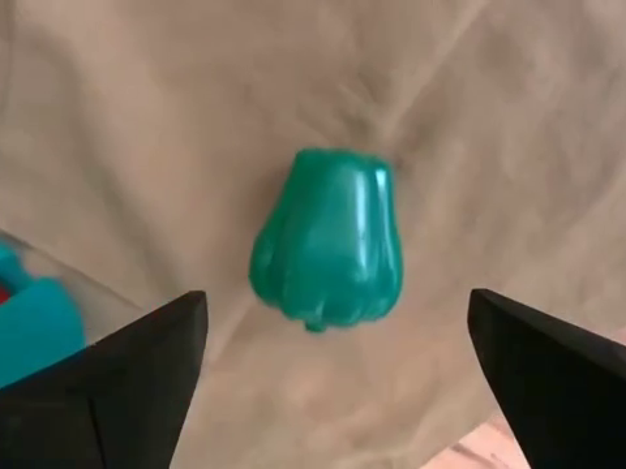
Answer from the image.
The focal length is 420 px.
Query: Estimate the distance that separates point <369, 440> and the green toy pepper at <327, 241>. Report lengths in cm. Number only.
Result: 13.7
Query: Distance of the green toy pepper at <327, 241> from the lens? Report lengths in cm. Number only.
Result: 11.6
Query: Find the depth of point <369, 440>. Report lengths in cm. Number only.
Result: 20.7
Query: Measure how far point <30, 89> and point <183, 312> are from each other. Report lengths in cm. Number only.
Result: 10.6
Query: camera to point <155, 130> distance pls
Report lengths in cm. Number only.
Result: 14.1
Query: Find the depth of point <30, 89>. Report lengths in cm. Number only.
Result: 13.9
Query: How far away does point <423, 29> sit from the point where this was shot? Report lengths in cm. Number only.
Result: 12.5
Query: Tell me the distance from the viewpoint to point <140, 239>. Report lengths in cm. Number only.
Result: 16.1
